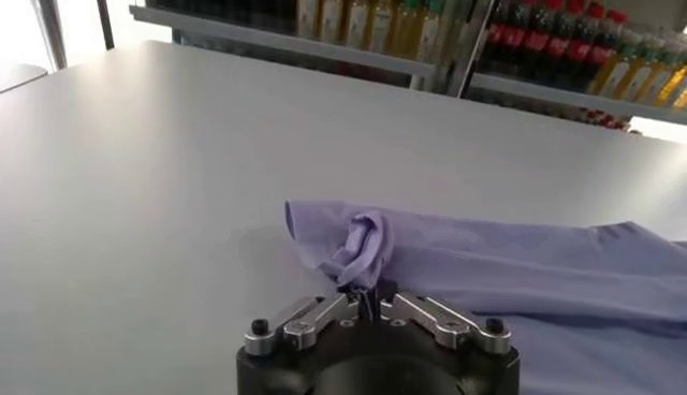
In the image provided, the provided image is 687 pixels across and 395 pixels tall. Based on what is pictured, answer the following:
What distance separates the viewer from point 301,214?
0.258 m

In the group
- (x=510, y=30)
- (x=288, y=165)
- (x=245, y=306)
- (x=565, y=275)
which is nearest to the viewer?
(x=245, y=306)

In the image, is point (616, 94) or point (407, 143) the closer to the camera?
point (407, 143)

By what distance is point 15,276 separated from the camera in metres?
0.189

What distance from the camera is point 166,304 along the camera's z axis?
196 mm

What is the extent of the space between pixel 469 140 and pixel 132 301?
405mm

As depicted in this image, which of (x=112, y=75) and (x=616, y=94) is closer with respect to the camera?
(x=112, y=75)

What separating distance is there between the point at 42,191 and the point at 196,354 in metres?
0.173

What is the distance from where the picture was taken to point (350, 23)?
1008 millimetres

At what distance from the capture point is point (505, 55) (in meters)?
1.085

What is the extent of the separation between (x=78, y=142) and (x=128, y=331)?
20.1 centimetres

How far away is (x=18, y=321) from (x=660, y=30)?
152.0 centimetres

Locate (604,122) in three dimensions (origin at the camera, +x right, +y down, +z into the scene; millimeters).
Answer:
(956, -288, 1294)

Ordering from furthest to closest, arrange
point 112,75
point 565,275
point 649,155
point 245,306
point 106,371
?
point 649,155, point 112,75, point 565,275, point 245,306, point 106,371

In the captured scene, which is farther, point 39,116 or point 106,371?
point 39,116

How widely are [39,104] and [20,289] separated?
23.0cm

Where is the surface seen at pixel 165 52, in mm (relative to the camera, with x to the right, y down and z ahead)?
(-257, -211, 496)

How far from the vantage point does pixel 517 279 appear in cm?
26.3

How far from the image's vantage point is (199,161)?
0.308 m

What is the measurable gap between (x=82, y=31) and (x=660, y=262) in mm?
2076

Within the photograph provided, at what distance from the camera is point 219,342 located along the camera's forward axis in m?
0.186

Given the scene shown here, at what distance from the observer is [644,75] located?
43.60 inches

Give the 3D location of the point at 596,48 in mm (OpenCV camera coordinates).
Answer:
(757, -461, 1059)
